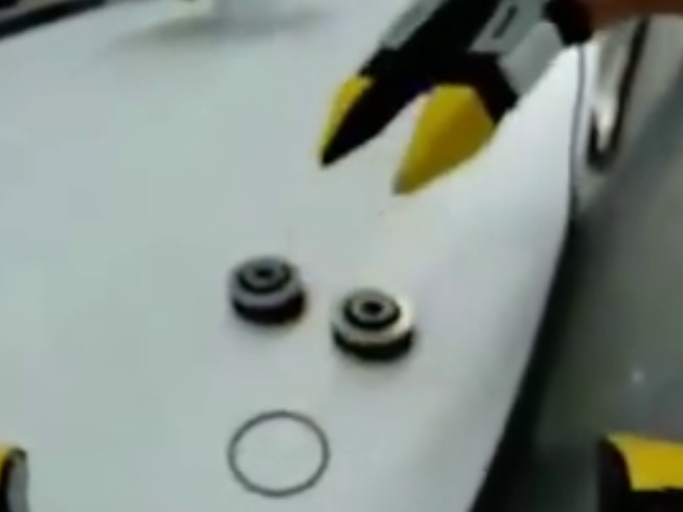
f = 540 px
point column 202, row 477 range from camera: 0.215 metres
point column 391, row 57 range from camera: 0.253 metres
point column 327, row 378 range from camera: 0.264 metres
point column 179, row 350 range from camera: 0.276 metres
